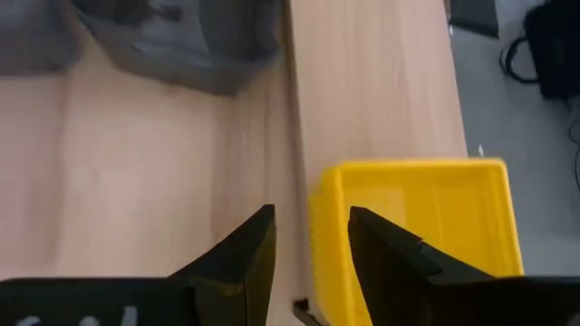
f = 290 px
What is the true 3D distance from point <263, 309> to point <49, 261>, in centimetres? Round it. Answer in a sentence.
It comes to 21 centimeters.
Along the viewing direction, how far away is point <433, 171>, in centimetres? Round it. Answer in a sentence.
It's roughly 22 centimeters from the lens.
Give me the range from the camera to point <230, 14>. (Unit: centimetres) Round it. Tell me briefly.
Depth: 29 centimeters.
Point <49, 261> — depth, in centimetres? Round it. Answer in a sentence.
That's 21 centimeters.
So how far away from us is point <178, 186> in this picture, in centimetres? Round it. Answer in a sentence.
Its depth is about 25 centimeters.
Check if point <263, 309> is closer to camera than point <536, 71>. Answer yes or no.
Yes
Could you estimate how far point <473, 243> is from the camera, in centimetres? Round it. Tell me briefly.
Maybe 24 centimeters.
